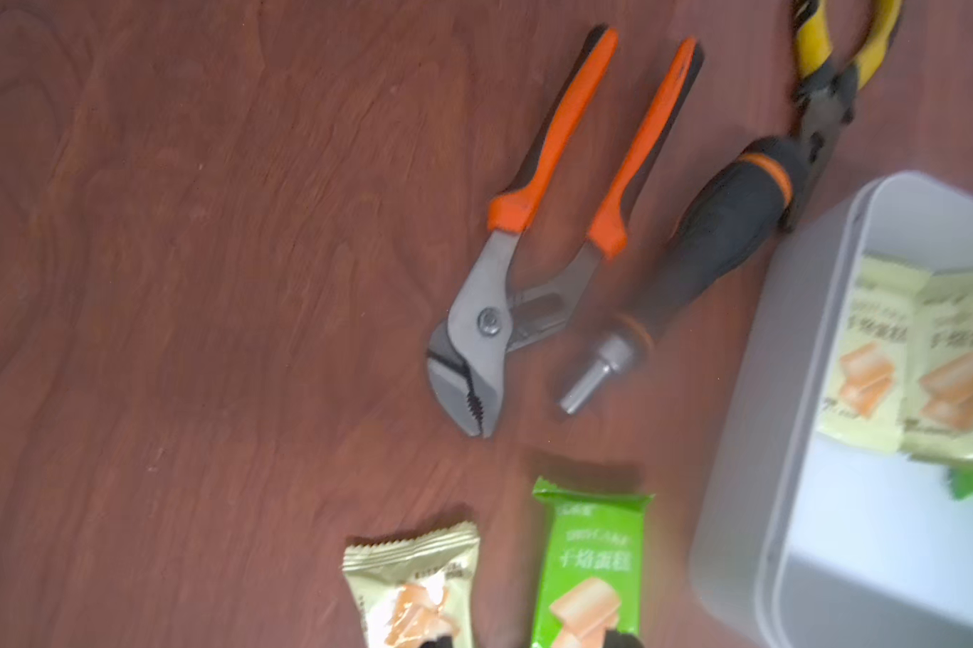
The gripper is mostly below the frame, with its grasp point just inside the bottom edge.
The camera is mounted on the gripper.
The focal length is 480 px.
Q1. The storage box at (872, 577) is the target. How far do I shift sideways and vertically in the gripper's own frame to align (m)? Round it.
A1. right: 0.16m, then down: 0.09m

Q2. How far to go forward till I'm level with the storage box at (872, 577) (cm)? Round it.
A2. 10cm

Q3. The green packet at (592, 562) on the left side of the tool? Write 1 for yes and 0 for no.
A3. 0

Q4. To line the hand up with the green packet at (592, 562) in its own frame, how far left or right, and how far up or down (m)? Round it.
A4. right: 0.02m, then down: 0.06m

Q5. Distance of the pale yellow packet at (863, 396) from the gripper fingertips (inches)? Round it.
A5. 8in

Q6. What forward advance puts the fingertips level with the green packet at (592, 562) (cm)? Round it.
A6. 8cm

